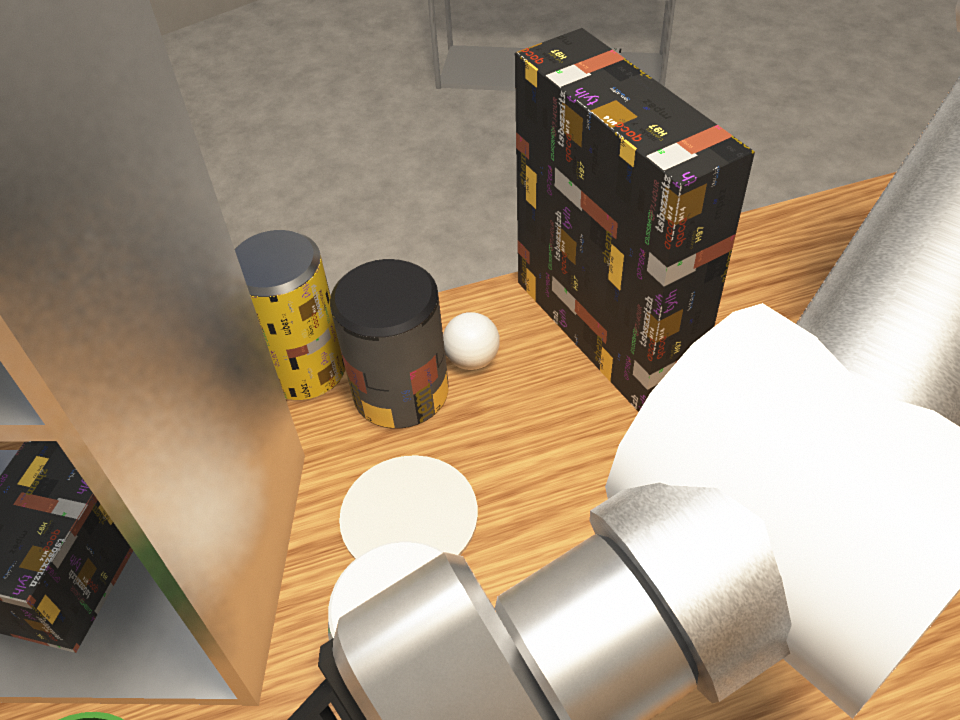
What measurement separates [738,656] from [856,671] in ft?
0.113

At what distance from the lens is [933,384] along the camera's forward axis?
0.298m

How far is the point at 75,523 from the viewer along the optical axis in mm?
526

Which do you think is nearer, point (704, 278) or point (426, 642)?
point (426, 642)

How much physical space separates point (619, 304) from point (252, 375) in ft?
0.831

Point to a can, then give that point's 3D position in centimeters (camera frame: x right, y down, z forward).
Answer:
(293,311), at (-12.8, -3.3, 60.8)

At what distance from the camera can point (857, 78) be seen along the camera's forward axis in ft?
8.029

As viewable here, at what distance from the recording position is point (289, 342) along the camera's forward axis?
628 millimetres

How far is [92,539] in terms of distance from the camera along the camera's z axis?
21.45 inches

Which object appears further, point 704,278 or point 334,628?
point 704,278

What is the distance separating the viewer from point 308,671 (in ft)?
1.787

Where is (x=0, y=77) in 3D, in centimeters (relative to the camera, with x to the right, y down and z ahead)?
(-14.8, -8.7, 27.4)

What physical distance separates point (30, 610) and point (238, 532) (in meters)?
0.128

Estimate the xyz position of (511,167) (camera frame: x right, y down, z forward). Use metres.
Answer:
(0.080, -0.491, 2.257)

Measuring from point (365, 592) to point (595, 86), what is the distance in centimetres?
33.8

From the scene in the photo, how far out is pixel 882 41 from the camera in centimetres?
256.4

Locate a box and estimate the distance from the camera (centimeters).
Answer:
(53, 549), 51.5 centimeters

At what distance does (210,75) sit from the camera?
2602 mm

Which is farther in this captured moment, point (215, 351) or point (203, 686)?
point (203, 686)
